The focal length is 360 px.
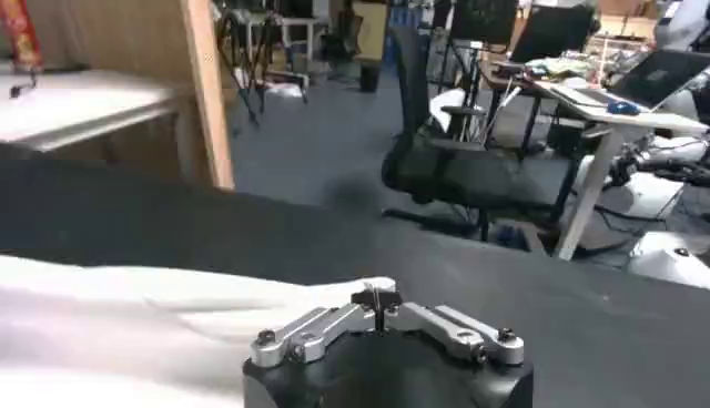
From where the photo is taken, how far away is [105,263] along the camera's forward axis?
14.34 inches

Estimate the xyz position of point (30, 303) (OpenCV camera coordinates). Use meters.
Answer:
(-0.266, 0.077, 0.290)

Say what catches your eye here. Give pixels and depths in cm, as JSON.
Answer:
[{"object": "white fabric", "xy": [133, 322], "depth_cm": 28.3}]

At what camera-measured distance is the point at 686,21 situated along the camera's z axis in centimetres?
202.9

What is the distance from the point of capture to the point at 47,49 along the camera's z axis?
1.33 meters

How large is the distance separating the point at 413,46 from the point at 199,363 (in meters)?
1.49

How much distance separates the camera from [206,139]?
102.9 cm

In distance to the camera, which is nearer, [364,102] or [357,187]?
[357,187]

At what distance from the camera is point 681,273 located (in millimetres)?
1432

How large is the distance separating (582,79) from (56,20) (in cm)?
228.3

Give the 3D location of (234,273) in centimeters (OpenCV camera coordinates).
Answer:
(-12.6, 6.6, 36.8)

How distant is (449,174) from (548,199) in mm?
1493

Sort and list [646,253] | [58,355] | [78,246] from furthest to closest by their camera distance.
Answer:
[646,253]
[78,246]
[58,355]

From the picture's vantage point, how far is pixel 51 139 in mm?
731

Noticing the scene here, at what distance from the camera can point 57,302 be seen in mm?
290

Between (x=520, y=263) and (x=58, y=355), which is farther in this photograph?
(x=520, y=263)

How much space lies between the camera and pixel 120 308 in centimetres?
28.9

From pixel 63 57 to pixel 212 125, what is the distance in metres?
0.81
